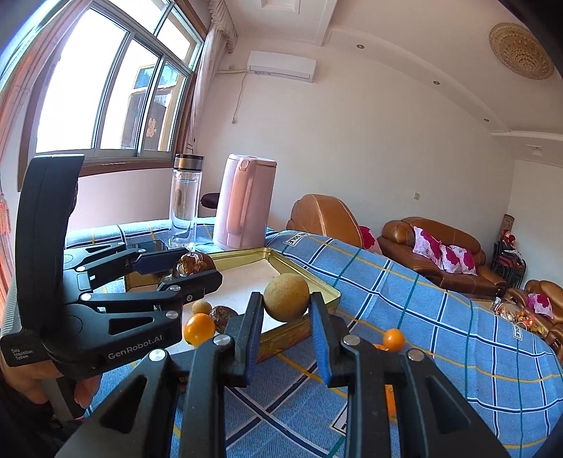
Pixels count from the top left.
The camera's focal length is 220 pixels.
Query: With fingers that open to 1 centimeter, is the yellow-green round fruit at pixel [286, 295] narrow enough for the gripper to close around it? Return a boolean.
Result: false
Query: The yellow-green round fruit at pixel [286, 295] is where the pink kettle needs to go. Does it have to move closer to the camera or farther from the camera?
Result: closer
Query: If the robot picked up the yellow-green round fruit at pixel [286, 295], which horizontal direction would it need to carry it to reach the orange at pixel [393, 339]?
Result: right
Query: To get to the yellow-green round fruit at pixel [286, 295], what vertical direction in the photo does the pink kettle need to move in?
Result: down
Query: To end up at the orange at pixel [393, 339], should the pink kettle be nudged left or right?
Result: right
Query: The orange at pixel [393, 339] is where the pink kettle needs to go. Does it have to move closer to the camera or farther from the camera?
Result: closer
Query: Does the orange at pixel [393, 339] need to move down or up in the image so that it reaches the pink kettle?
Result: up
